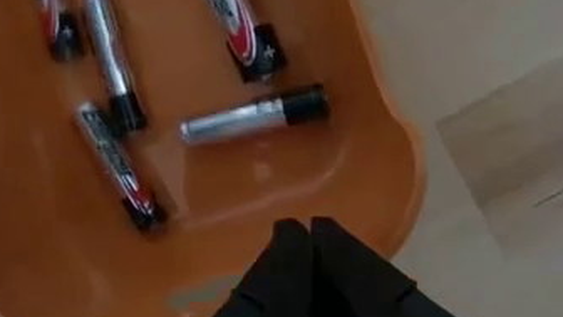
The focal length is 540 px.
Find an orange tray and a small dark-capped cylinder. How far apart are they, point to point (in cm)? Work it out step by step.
Orange tray: at (99, 291), depth ≈ 15.0 cm
Small dark-capped cylinder: at (148, 215), depth ≈ 16.8 cm
Offset in the image plane ≈ 2.1 cm
Depth offset = 16.8 - 15.0 = 1.8 cm
Straight-line distance = √(offset in the image plane² + depth offset²) = √(2.1² + 1.8²) = 2.8 cm
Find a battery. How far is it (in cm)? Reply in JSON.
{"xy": [255, 49], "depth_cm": 15.5}
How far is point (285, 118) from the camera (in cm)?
15.7
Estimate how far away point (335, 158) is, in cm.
16.3
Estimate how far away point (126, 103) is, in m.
0.166
